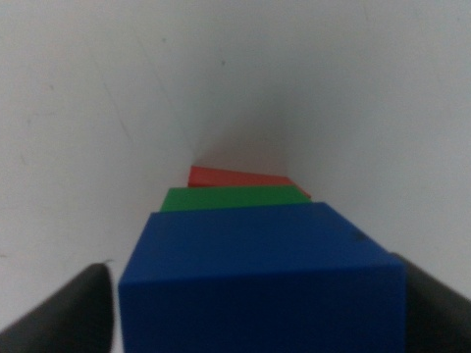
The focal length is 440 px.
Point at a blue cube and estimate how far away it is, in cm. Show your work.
Location: (266, 278)
Edge pixels: (122, 277), (404, 277)
Span in pixels = 404 − 122 = 282 px
True span ≈ 6.2 cm
Distance = focal length × true span ÷ span in pixels = 440 × 6.2 ÷ 282 = 9.7 cm
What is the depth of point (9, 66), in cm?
21.1
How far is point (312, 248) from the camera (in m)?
0.11
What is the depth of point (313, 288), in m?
0.10
